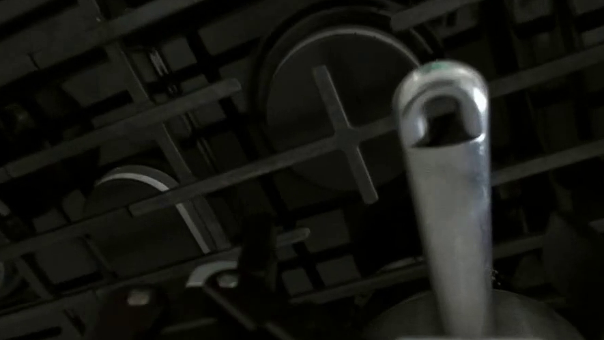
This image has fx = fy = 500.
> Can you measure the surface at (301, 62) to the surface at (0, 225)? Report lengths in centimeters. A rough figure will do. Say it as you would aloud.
Twenty-four centimetres
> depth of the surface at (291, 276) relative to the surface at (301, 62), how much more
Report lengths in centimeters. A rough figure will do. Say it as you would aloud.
Seven centimetres
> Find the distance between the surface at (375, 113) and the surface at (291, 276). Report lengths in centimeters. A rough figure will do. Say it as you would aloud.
Fourteen centimetres
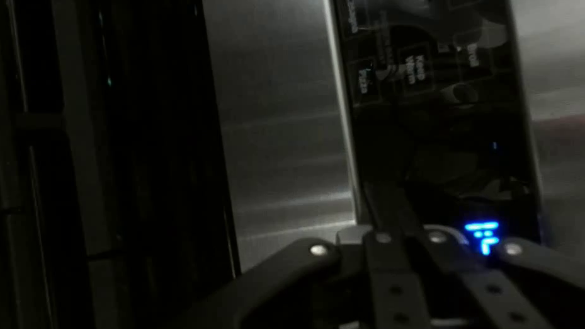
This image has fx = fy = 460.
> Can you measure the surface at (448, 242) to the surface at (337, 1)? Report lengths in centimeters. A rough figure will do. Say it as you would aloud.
Eleven centimetres
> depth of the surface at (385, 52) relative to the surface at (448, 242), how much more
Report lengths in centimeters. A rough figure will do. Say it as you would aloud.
Six centimetres
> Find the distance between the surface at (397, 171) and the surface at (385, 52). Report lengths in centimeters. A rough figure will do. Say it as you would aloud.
Five centimetres
